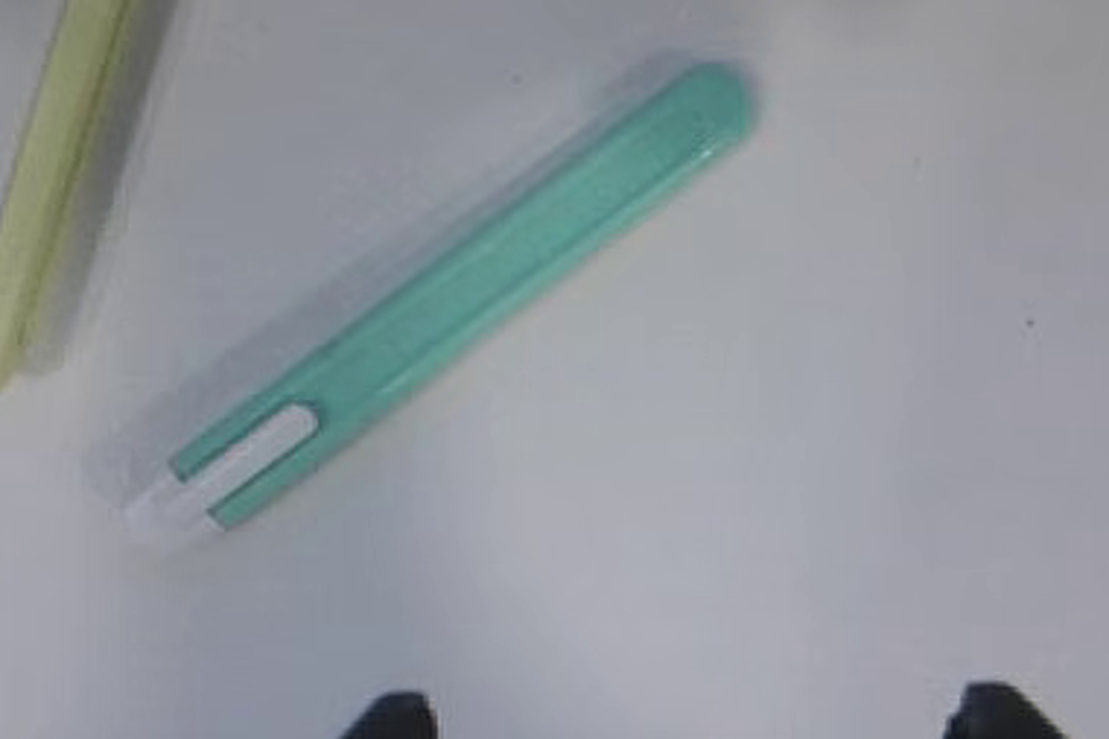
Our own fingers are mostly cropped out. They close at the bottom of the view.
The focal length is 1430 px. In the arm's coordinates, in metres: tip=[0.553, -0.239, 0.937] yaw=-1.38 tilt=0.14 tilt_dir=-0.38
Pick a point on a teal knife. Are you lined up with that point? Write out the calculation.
Teal knife: pixel (445, 311)
Where the gripper would land: (608, 327)
Gap right in the picture ≈ -0.028 m
Gap up in the picture ≈ 0.005 m
Picture right, in the arm's axes = (cos(yaw), sin(yaw)) = (cos(-1.38), sin(-1.38)) = (0.190, -0.982)
Picture up, in the arm's axes = (-sin(yaw), cos(yaw)) = (0.982, 0.190)
Move = gap right × picture right + gap up × picture up = -0.028 × (0.190, -0.982) + 0.005 × (0.982, 0.190) = (0.000, 0.028) m
Target = tip + move = (0.553, -0.239) + (0.000, 0.028) = (0.553, -0.211) m
Length of the move = √(0.000² + 0.028²) = 0.028 m
Lined up (within 0.02 m)? 0.028 ≥ 0.02, so no
